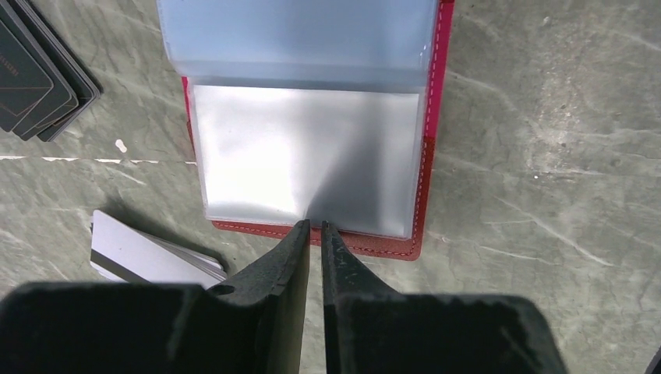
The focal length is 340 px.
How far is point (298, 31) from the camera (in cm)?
11.0
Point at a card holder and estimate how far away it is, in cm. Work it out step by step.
Location: (312, 117)
Opposite edges: (189, 130), (436, 130)
Size in pixels = 436 - 189 = 247 px
True size ~ 9.8 cm
Depth = focal length * true size / size in pixels = 340 * 9.8 / 247 = 13.5 cm
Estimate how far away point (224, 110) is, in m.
0.13
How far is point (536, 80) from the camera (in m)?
0.11
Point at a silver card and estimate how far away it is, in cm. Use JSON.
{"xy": [136, 255], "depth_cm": 19.5}
